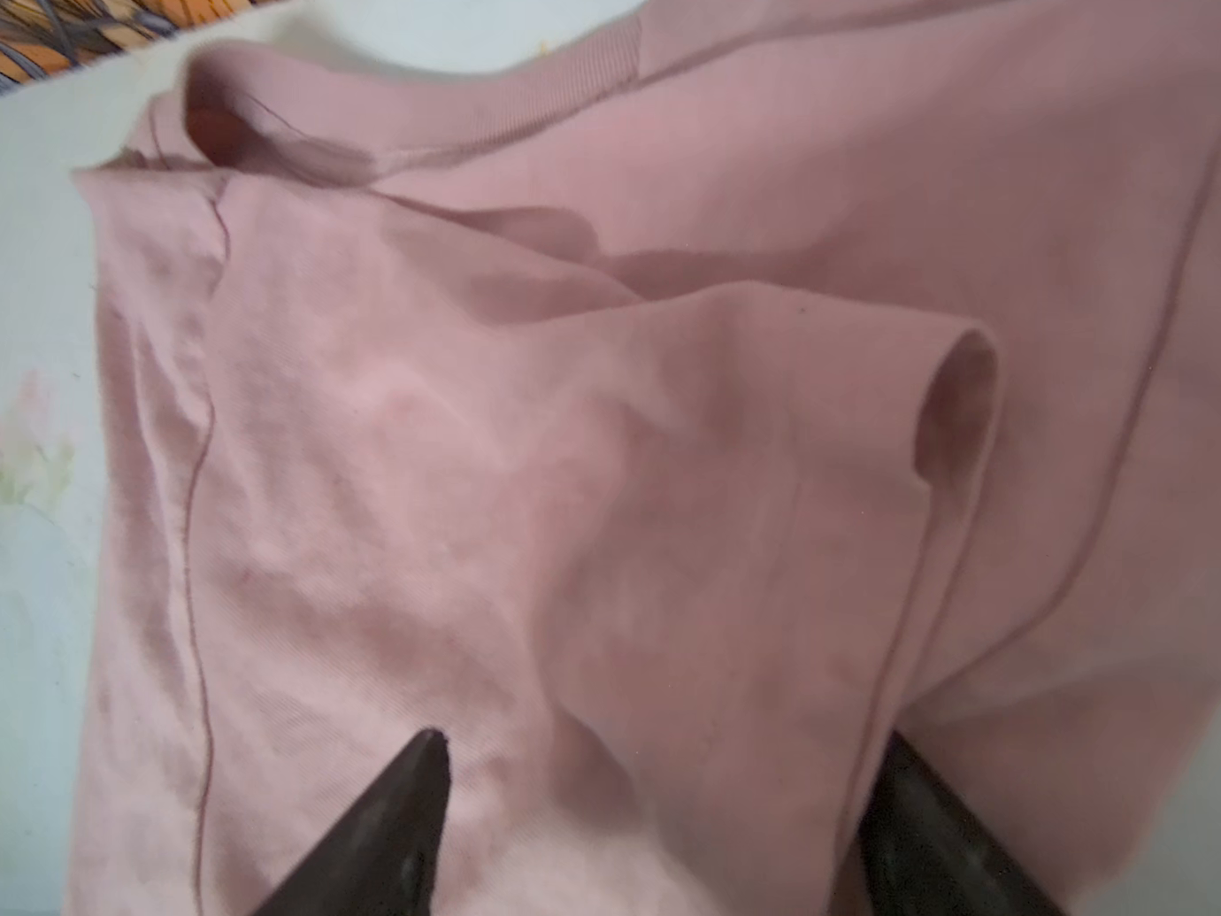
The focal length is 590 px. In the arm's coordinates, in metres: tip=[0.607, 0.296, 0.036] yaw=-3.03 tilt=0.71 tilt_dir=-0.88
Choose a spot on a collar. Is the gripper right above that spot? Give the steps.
Collar: at (464, 109)
Spot straight below the gripper: (672, 737)
Offset right in the picture ~ -0.056 m
Offset up in the picture ~ 0.127 m
Picture right, in the arm's axes = (cos(yaw), sin(yaw)) = (cos(-3.03), sin(-3.03)) = (-0.994, -0.111)
Picture up, in the arm's axes = (-sin(yaw), cos(yaw)) = (0.111, -0.994)
Move = offset right * picture right + offset up * picture up = -0.056 * (-0.994, -0.111) + 0.127 * (0.111, -0.994) = (0.070, -0.120) m
New position = tip + move = (0.607, 0.296) + (0.070, -0.120) = (0.677, 0.176) m
Length of the move = sqrt(0.070**2 + (-0.120)**2) = 0.139 m
Lined up (within 0.02 m)? 0.139 >= 0.02, so no
